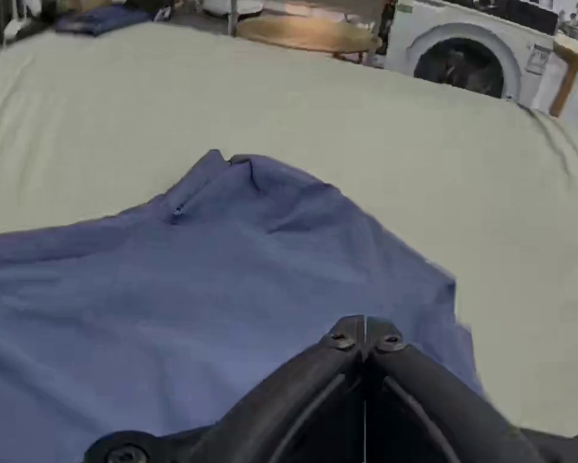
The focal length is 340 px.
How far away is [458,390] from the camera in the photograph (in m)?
0.079

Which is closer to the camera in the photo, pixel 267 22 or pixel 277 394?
pixel 277 394

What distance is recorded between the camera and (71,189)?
1.148 feet

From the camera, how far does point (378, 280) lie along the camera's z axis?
0.985 ft

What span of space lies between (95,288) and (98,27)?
86.4cm

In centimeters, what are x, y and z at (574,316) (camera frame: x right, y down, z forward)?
(29.0, 10.6, 27.2)

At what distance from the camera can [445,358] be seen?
0.802ft

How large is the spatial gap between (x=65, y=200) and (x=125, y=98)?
0.248m

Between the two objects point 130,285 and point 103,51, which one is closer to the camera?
point 130,285

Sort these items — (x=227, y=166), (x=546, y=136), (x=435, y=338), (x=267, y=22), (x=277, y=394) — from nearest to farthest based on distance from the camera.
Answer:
(x=277, y=394), (x=435, y=338), (x=227, y=166), (x=546, y=136), (x=267, y=22)

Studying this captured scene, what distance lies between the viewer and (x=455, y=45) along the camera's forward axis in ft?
3.148

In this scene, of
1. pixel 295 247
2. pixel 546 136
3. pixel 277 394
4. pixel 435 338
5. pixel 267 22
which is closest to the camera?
pixel 277 394

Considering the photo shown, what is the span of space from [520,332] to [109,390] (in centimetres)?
34.2

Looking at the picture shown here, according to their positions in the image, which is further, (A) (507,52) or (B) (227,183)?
(A) (507,52)

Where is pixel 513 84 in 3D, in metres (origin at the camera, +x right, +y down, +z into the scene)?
(0.770, -0.497, 0.936)

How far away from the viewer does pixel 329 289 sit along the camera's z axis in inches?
11.52

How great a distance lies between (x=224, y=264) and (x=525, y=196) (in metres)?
0.422

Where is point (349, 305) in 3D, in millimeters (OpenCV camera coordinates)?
(48, 62, 282)

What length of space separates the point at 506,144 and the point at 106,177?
2.111ft

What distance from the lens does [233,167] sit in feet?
1.246

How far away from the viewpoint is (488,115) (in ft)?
2.061

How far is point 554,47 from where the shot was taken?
2.595ft

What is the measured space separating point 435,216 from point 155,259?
0.303 m
